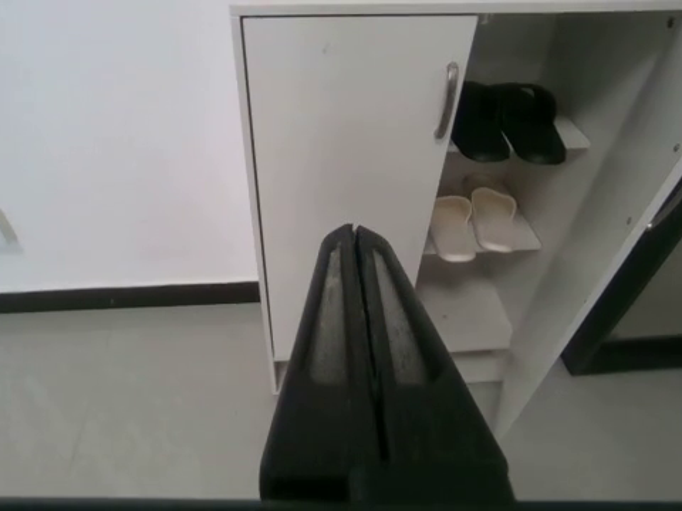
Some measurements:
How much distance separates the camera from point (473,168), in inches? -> Around 35.4in.
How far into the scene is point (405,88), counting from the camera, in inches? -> Around 20.0in.
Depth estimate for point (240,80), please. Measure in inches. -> Around 18.1in.
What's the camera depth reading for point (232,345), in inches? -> Around 40.1in.
